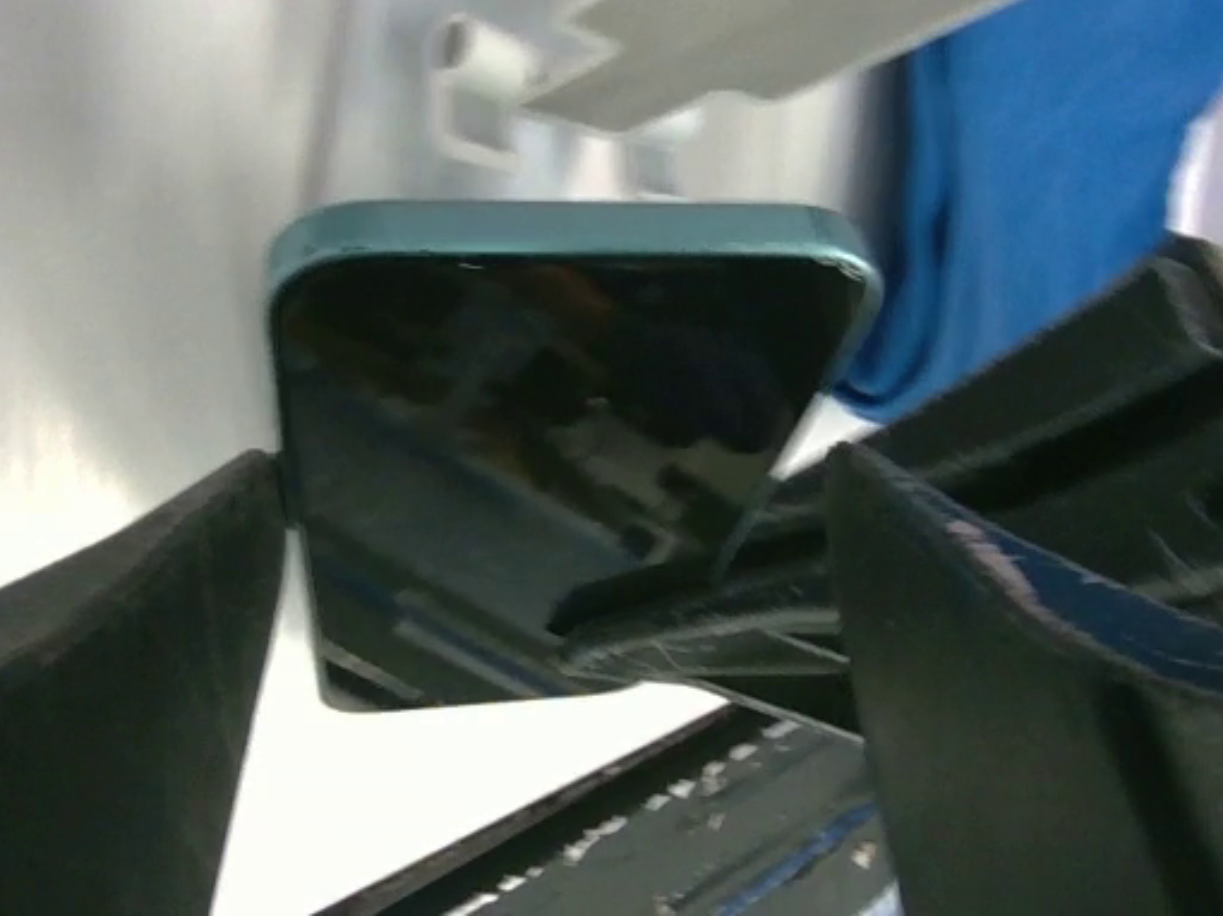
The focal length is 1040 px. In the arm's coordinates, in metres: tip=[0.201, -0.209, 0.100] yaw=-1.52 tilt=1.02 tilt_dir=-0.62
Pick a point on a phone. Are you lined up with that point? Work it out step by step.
Phone: pixel (557, 363)
Spot straight below the gripper: (557, 473)
Gap right in the picture ≈ -0.017 m
Gap up in the picture ≈ 0.020 m
Picture right, in the arm's axes = (cos(yaw), sin(yaw)) = (cos(-1.52), sin(-1.52)) = (0.051, -0.999)
Picture up, in the arm's axes = (-sin(yaw), cos(yaw)) = (0.999, 0.051)
Move = gap right × picture right + gap up × picture up = -0.017 × (0.051, -0.999) + 0.020 × (0.999, 0.051) = (0.019, 0.018) m
Goal = tip + move = (0.201, -0.209) + (0.019, 0.018) = (0.220, -0.191) m
Distance to move = √(0.019² + 0.018²) = 0.026 m
Lined up (within 0.02 m)? 0.026 ≥ 0.02, so no
